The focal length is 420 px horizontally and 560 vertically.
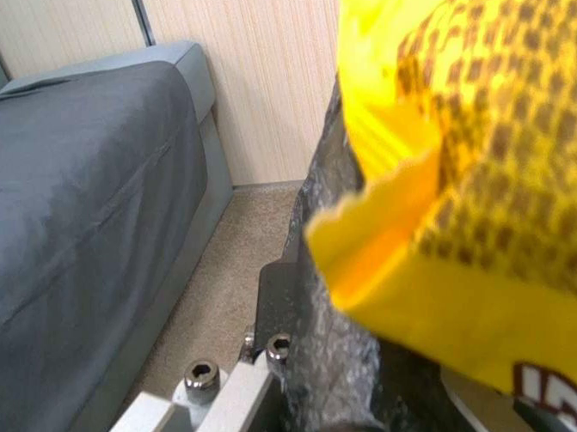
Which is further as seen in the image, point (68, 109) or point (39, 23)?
point (39, 23)

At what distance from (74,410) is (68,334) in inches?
2.71

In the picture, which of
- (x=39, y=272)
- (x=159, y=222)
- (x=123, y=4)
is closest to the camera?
(x=39, y=272)

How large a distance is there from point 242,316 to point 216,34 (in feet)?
1.333

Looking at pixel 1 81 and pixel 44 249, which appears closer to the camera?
pixel 44 249

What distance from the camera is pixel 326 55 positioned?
2.541 ft

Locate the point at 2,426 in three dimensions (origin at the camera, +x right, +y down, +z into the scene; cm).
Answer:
(-28.0, 15.5, 40.6)

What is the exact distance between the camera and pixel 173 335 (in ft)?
2.334

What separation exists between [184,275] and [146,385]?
0.159 metres

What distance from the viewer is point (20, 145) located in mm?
616

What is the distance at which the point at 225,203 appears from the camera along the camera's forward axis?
3.035 ft

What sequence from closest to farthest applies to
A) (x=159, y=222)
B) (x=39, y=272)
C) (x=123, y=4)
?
1. (x=39, y=272)
2. (x=159, y=222)
3. (x=123, y=4)

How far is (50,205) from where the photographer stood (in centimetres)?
48.8

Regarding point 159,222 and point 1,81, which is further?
point 1,81

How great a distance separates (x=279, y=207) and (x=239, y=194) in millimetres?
122

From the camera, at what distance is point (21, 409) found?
1.395 ft

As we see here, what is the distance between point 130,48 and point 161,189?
34.8 centimetres

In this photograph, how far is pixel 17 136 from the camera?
653mm

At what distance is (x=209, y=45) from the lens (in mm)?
825

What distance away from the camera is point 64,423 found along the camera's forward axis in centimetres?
47.5

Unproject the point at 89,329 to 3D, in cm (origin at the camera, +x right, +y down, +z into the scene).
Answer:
(-24.3, 10.4, 51.1)

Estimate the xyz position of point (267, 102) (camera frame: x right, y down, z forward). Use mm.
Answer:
(-45, -174, 868)

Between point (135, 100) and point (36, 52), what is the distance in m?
0.478
